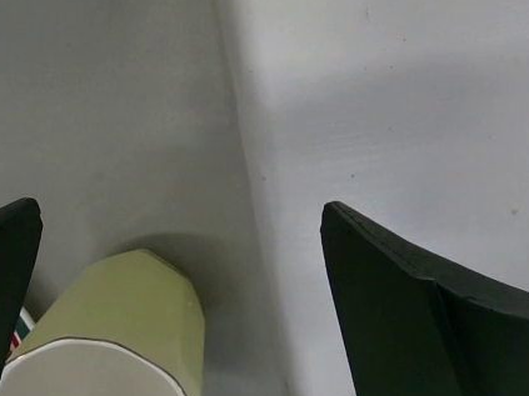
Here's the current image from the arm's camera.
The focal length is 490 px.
the green cup separation from fingertips:
7.8 cm.
